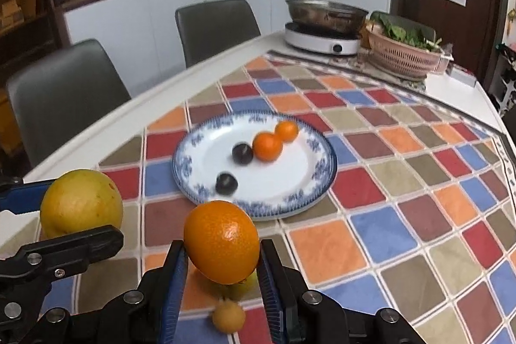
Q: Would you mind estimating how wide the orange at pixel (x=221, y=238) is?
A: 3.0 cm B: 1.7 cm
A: A
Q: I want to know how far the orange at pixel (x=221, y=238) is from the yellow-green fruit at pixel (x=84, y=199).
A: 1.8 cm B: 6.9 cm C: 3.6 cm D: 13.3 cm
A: B
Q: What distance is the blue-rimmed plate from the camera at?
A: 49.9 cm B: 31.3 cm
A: B
